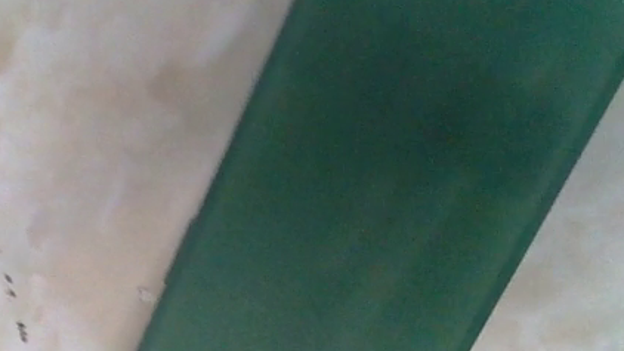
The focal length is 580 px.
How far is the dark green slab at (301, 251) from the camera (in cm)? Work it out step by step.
Actual size ≈ 7.8 cm
Edge pixels: (203, 206), (476, 332)
Apparent size = √((476 - 203)² + (332 - 206)²) = 301 px
Distance from the camera = focal length × actual size / apparent size = 580 × 7.8 / 301 = 15.0 cm
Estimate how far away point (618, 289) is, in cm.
14.3
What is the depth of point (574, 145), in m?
0.140
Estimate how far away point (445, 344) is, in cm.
15.1
